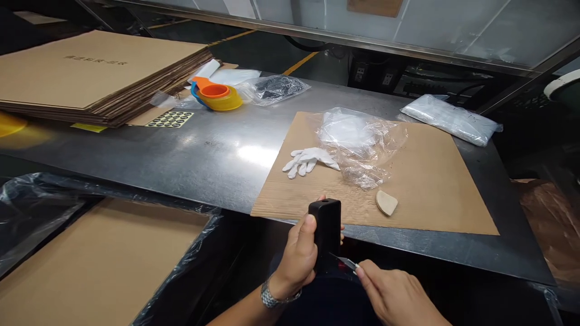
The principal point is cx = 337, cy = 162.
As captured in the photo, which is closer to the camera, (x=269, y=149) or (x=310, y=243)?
(x=310, y=243)

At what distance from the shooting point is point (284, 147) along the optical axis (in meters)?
0.407

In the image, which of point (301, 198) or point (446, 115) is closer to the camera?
point (301, 198)

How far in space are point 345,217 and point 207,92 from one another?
626 millimetres

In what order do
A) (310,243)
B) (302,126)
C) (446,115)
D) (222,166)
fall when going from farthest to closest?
(446,115) → (302,126) → (222,166) → (310,243)

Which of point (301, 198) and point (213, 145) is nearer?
point (301, 198)

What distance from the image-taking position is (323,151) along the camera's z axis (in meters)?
0.384

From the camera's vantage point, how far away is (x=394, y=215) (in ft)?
1.063

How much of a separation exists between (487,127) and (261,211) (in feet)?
2.462

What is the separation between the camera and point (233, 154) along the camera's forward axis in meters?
0.384

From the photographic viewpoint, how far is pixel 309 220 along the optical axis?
188mm

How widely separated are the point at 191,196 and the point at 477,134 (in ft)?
2.705

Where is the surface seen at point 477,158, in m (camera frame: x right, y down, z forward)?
(0.449, -0.019, 0.460)

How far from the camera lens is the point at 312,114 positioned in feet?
1.593

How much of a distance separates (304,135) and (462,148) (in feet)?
1.688

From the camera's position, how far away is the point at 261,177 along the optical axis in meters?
0.354

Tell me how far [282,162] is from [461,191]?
0.480 meters

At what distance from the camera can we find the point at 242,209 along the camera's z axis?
0.310m

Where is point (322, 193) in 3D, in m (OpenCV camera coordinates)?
(-0.034, 0.095, 0.340)

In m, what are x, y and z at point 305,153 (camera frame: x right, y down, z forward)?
(-0.081, -0.033, 0.374)

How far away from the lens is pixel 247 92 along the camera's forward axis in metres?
0.491

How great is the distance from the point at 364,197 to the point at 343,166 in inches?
4.39

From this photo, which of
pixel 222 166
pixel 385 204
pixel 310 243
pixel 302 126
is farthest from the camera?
pixel 302 126
